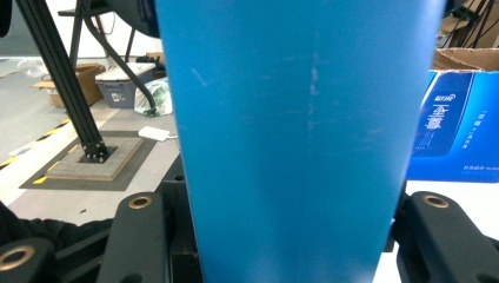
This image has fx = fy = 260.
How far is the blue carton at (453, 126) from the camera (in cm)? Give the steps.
Actual size ~ 18.8 cm
Edges: (453, 50), (453, 181)
Size in pixels = 181 - 50 = 131 px
Distance = focal length * actual size / size in pixels = 260 * 18.8 / 131 = 37.3 cm
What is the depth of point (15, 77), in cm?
317.0
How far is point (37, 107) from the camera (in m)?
2.366
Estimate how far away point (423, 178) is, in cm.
37.1
